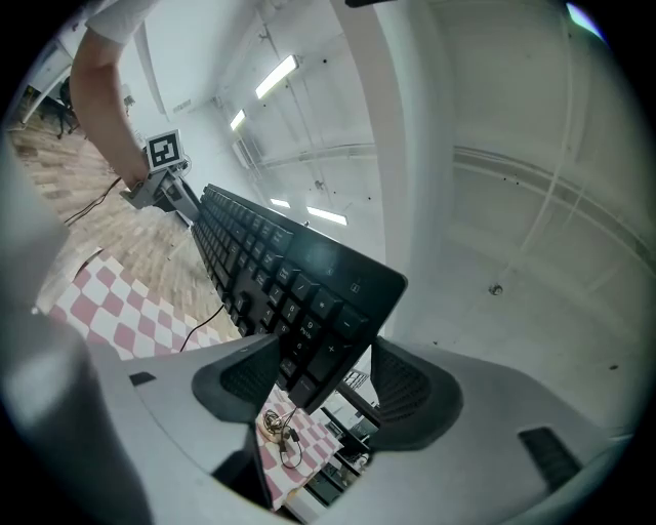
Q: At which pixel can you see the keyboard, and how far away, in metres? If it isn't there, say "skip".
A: (272, 272), 0.12 meters
